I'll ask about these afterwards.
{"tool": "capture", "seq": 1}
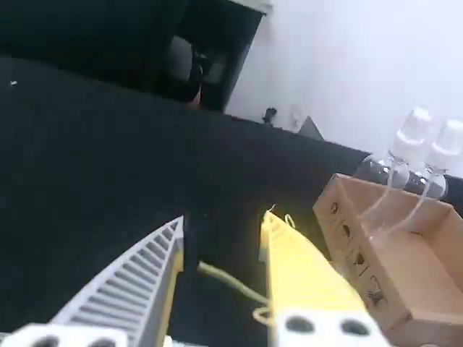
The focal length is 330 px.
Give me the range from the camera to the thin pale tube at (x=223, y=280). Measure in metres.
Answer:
About 0.288 meters.
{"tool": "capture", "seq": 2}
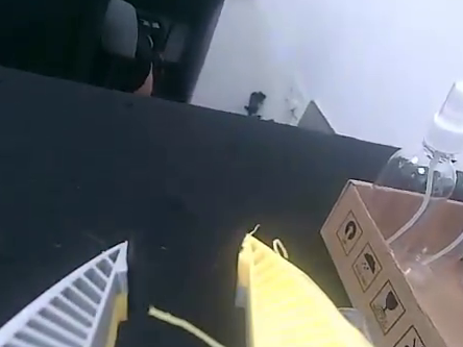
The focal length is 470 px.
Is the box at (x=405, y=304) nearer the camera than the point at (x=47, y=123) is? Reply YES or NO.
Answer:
YES.
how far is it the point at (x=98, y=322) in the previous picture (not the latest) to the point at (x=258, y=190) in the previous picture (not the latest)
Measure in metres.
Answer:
It's about 0.341 meters.
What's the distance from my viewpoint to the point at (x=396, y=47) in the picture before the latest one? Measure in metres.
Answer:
Close to 1.131 meters.
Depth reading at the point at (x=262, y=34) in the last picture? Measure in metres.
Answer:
That's 1.832 meters.
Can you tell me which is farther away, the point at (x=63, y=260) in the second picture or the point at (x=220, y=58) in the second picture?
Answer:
the point at (x=220, y=58) in the second picture
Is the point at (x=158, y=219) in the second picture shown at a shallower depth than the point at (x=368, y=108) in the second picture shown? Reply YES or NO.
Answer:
YES.
